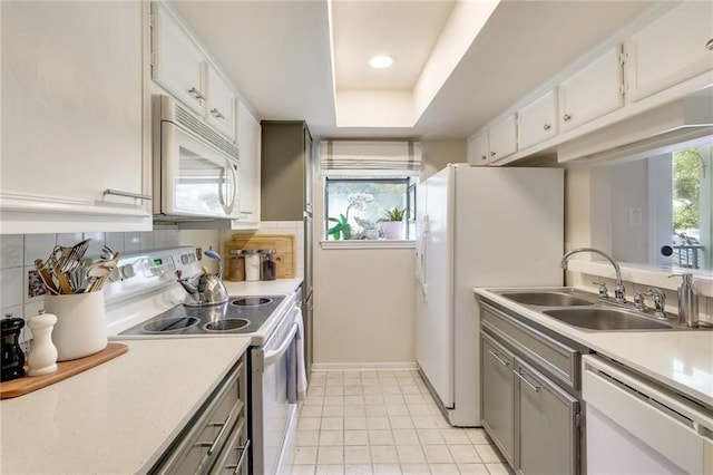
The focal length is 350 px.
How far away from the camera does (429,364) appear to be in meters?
2.80

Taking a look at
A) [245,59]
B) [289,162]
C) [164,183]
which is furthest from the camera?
[289,162]

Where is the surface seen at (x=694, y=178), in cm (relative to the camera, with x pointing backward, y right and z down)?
(-221, 210, -36)

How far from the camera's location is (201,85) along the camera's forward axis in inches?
62.0

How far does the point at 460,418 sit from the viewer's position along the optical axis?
2324mm

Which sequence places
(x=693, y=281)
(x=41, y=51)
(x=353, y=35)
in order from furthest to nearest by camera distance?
(x=353, y=35)
(x=693, y=281)
(x=41, y=51)

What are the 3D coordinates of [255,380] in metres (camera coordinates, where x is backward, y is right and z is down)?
(-1.30, -0.37, 0.52)

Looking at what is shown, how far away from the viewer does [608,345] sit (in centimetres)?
118

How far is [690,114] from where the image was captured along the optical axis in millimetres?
1247

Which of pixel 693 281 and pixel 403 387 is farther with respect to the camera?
pixel 403 387

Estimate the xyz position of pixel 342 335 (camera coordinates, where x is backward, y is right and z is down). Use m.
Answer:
(-3.31, -0.13, 0.91)

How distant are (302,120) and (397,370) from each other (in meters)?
2.34

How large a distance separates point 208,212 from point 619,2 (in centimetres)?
180

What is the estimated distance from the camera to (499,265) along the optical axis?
232 centimetres

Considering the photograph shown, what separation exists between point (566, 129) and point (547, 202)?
1.97ft

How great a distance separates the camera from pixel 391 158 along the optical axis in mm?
3279

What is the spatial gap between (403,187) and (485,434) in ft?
7.39

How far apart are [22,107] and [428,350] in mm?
2715

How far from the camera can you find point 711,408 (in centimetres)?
85

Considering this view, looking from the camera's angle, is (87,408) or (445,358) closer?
(87,408)

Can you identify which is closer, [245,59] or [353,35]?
[245,59]

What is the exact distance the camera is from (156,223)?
184 centimetres

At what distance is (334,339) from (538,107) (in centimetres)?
246
